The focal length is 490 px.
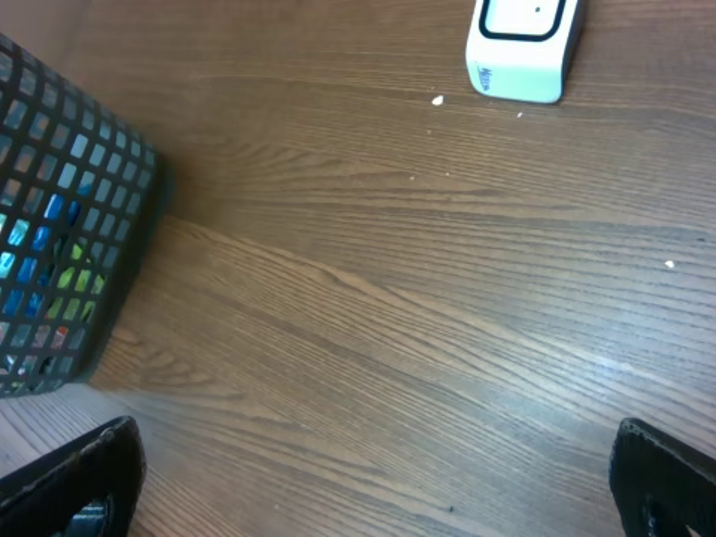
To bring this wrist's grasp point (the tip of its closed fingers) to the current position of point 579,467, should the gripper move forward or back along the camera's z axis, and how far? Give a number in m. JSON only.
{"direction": "forward", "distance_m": 0.279}

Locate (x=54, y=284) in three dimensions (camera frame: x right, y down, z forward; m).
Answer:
(-0.343, 0.018, 0.555)

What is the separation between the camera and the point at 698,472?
2.69 inches

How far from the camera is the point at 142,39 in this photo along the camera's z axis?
0.795 metres

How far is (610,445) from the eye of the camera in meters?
0.368

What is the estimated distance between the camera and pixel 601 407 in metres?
0.376

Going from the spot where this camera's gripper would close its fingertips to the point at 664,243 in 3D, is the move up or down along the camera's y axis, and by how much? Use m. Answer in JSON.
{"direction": "up", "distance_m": 0.054}

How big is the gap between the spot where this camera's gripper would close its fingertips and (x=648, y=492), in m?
0.049

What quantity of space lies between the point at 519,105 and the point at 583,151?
0.081 m

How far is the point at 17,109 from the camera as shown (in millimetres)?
469

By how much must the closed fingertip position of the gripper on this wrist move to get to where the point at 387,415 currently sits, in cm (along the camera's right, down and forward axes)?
(2.5, 10.4, 36.1)

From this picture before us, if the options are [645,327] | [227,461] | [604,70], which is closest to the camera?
[645,327]

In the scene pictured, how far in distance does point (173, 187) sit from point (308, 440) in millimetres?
394

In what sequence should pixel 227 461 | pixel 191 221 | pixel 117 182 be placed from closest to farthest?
pixel 227 461, pixel 117 182, pixel 191 221

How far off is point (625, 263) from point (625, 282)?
0.016 meters

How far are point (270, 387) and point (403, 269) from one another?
0.191 metres

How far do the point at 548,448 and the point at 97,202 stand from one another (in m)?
0.542

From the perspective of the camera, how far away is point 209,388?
56.0 centimetres

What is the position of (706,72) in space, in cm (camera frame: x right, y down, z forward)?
(29.8, -16.8, 39.9)

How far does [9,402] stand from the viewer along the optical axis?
0.717 meters

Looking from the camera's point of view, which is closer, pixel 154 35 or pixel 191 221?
pixel 191 221

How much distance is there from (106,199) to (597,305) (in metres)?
0.542

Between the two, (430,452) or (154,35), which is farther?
(154,35)

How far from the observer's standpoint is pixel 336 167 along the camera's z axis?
0.552 metres

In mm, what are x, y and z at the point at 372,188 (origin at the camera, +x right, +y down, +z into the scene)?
(16, -86, 524)

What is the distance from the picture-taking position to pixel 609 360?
38.2cm

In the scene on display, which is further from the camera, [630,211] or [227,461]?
[227,461]
